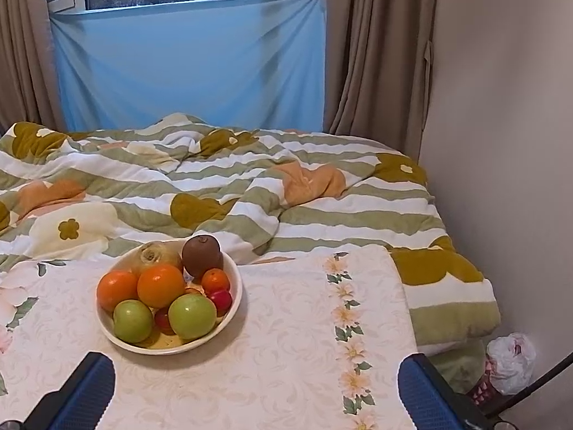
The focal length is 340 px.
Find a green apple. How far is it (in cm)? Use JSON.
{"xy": [193, 314], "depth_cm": 37.3}
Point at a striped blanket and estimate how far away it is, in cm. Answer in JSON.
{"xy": [52, 199], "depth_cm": 93.5}
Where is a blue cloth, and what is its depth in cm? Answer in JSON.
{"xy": [242, 61], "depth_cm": 136.1}
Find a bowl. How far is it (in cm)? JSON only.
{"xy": [162, 346], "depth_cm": 40.0}
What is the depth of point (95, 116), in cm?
151.6
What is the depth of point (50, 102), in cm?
128.7
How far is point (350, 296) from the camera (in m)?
0.464
